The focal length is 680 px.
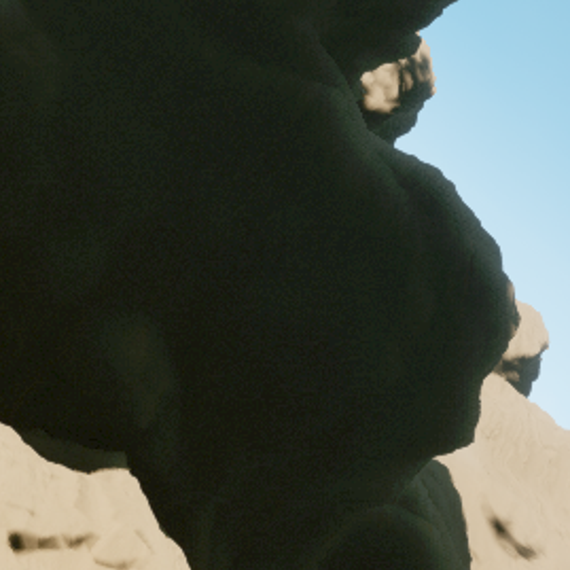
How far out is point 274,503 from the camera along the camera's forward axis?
100 feet

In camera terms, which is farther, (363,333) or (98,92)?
(363,333)

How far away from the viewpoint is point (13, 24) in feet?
66.7

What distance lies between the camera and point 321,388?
28.3 m

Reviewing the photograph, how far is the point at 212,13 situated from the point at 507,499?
64145 mm

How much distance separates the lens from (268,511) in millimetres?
30477

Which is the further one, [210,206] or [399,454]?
[399,454]

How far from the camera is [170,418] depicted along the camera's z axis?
83.0 ft

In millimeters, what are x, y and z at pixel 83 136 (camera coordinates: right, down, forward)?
(-6999, -5214, 22966)

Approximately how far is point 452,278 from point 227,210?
39.8ft

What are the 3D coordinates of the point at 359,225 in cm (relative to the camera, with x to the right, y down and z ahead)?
(345, -295, 3175)

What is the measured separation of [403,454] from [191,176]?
14.9m

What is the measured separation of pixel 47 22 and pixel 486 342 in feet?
81.5

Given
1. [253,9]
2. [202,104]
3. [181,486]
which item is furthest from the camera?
[253,9]

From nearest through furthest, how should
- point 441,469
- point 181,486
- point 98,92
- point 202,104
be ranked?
point 98,92
point 181,486
point 202,104
point 441,469

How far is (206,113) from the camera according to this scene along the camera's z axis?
28.2 metres

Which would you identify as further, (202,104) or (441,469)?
(441,469)

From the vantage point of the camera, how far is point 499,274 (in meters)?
35.1

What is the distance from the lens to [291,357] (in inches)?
1091

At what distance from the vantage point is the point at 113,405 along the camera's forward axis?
76.8ft

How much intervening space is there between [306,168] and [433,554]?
22283 millimetres

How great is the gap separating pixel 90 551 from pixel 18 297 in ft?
29.5

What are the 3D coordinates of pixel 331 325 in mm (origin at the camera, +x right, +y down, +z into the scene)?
(1907, 1379, 28890)
